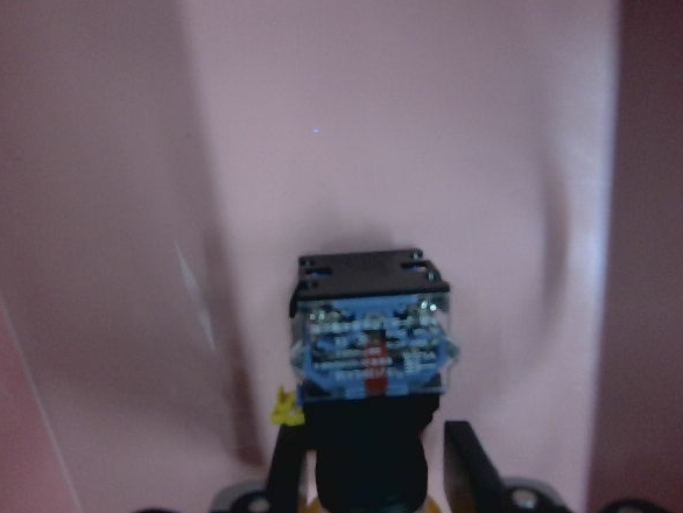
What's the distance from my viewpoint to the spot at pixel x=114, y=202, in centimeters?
12.6 cm
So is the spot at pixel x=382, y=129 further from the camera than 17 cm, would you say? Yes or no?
no
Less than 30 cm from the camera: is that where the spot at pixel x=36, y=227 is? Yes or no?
yes
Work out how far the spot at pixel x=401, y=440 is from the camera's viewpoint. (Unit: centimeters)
12.4 cm
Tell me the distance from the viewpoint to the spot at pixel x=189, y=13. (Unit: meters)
0.115 m
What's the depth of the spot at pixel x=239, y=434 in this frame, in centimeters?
15.2 cm
